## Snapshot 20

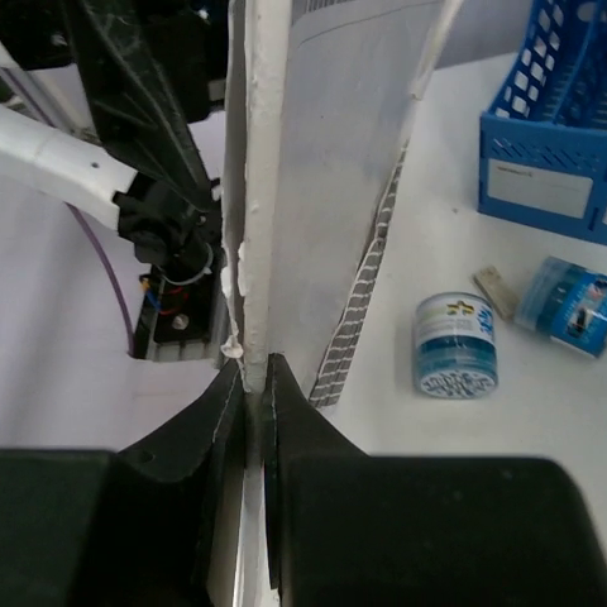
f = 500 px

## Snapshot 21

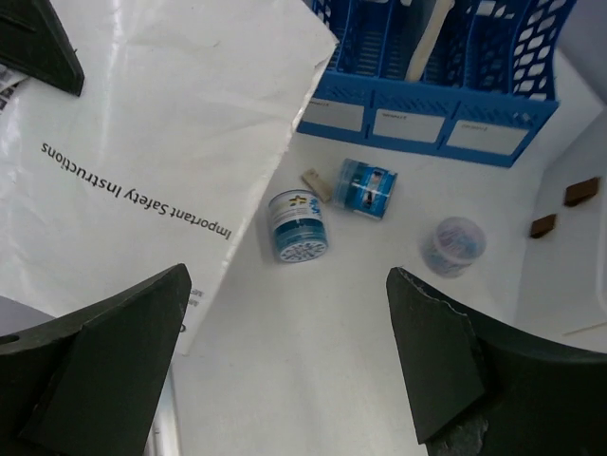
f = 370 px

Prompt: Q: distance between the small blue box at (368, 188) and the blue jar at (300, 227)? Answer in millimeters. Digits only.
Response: 99

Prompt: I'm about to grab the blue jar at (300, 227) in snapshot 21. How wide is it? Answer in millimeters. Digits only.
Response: 65

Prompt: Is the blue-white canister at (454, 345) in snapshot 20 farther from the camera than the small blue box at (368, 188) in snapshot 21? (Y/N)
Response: N

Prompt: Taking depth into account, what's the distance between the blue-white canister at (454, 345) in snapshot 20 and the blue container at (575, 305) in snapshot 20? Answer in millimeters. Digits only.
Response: 97

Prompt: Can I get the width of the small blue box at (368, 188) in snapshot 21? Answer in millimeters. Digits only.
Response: 67

